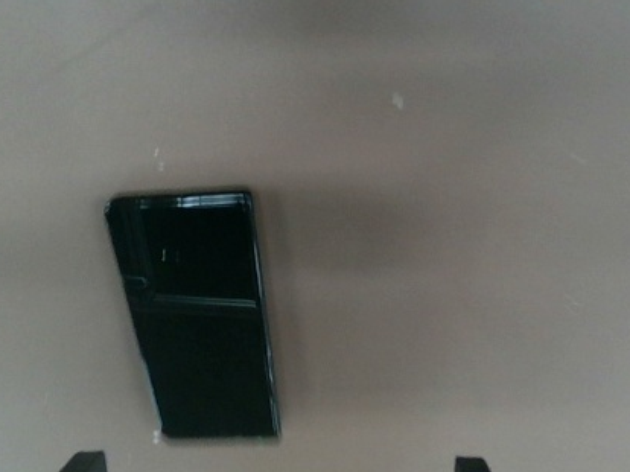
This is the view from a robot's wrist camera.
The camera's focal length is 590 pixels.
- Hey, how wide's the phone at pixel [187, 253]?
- around 72 mm
